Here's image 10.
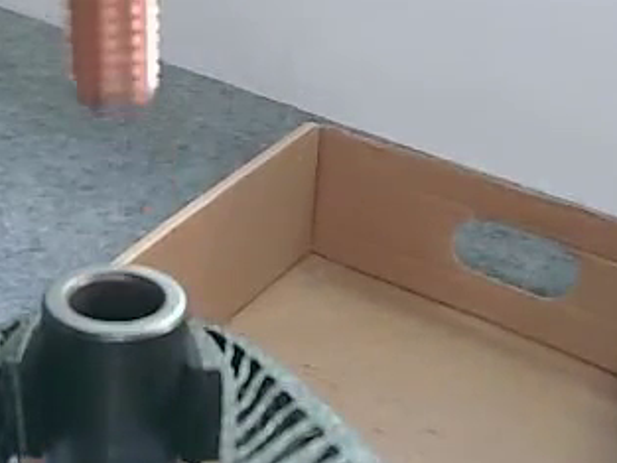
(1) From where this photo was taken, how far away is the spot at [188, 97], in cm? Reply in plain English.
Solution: 57.7 cm, roughly.
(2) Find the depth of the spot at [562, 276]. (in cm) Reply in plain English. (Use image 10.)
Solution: Roughly 43.5 cm from the viewpoint.
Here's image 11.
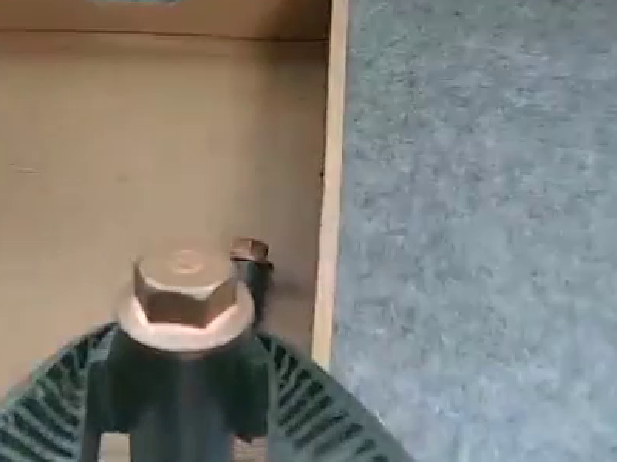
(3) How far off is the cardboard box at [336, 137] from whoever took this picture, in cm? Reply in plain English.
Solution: I'd say 22.6 cm.
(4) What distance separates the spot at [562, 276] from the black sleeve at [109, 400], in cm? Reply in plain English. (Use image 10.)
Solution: Somewhere around 35.7 cm.
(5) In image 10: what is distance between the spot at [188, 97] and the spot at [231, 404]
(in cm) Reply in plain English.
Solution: 49.2 cm
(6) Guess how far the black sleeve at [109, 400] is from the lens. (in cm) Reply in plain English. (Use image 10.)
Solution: It's roughly 10.7 cm from the lens.
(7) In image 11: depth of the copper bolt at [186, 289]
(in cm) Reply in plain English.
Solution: The camera is 10.2 cm from the copper bolt at [186, 289].
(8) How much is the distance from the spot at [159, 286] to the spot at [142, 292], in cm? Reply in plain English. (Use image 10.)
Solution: About 0.3 cm apart.
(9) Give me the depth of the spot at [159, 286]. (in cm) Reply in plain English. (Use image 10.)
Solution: Roughly 12.0 cm.
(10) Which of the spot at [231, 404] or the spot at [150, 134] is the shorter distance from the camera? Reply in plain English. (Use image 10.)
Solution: Should be the spot at [231, 404].
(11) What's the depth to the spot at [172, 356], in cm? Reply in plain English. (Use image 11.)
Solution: Around 10.1 cm.
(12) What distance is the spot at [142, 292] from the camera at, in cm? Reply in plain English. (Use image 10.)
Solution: It's roughly 12.2 cm from the lens.
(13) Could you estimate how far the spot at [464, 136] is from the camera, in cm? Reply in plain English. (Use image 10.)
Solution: 51.0 cm or so.
